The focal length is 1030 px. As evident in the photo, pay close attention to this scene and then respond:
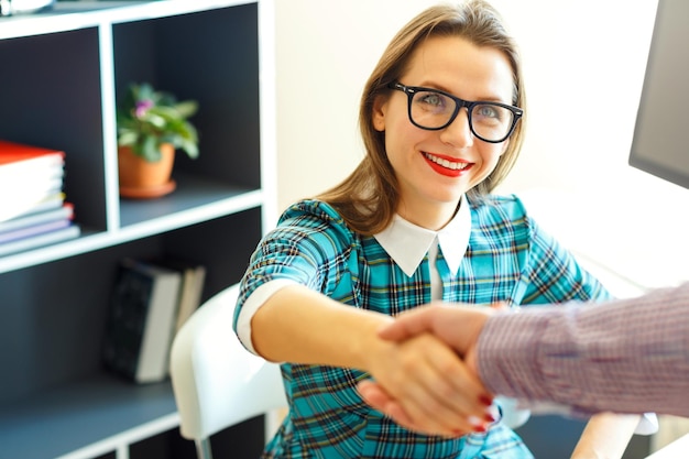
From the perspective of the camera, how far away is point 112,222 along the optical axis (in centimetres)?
208

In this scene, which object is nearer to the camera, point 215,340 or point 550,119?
point 215,340

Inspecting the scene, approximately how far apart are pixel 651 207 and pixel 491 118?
0.96m

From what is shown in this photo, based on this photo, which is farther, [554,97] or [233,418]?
[554,97]

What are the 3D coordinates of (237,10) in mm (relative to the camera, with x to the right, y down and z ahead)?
(-234, -477, 2236)

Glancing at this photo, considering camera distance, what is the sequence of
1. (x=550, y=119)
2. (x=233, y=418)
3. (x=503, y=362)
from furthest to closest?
(x=550, y=119) → (x=233, y=418) → (x=503, y=362)

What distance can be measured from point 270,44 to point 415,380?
1.34m

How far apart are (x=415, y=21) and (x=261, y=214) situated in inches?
37.6

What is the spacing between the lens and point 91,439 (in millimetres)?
2166

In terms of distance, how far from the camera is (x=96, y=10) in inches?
76.9

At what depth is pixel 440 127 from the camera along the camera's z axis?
146 cm

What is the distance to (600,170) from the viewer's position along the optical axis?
95.5 inches

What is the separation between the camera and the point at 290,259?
1.33 metres

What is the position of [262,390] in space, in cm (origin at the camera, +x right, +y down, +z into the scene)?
(-14, 28, 180)

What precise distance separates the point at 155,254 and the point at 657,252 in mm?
1232

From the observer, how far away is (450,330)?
3.50ft

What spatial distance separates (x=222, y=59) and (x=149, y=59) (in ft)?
0.80

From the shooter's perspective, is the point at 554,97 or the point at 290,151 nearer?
the point at 554,97

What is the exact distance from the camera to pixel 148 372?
7.98ft

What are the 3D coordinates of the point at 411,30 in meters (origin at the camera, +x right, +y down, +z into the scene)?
(0.10, -0.29, 1.51)

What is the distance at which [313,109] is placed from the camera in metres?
2.84

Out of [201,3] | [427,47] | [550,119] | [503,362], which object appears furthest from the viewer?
[550,119]

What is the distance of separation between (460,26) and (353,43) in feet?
4.12
